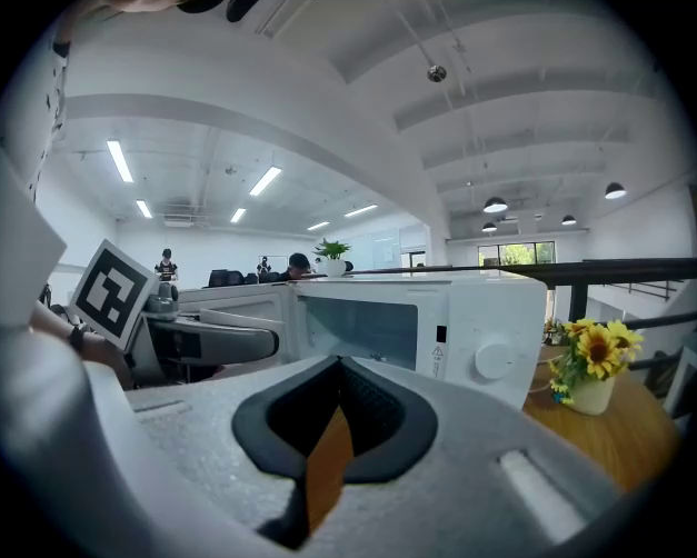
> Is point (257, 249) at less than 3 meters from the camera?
No
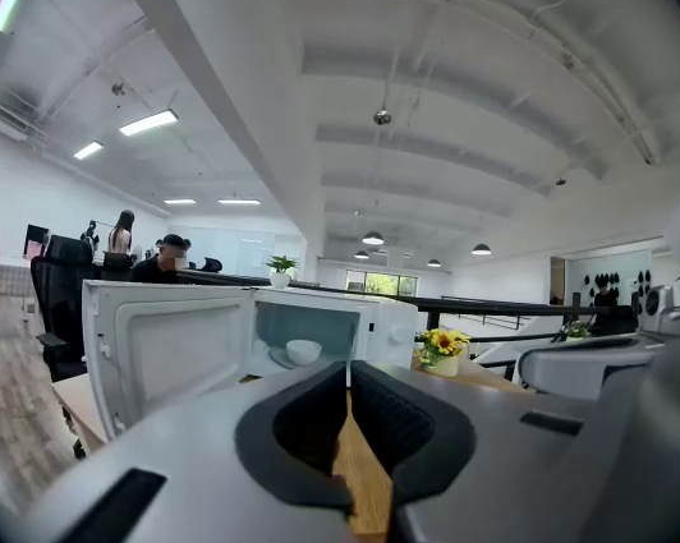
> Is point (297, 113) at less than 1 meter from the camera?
No
